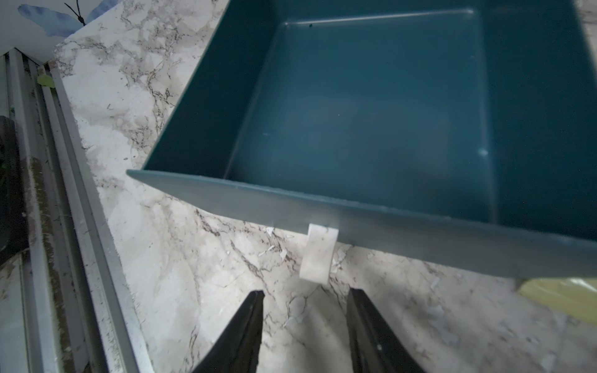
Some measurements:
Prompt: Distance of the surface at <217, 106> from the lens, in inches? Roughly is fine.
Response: Around 6 inches

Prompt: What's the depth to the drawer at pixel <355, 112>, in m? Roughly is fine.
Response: Around 0.16 metres

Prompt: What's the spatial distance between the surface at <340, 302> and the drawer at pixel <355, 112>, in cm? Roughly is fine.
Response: Around 12 centimetres

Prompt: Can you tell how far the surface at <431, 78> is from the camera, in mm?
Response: Around 159 millimetres

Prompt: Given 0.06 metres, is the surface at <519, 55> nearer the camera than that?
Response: No

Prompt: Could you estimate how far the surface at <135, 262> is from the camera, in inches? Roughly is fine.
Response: Around 6 inches

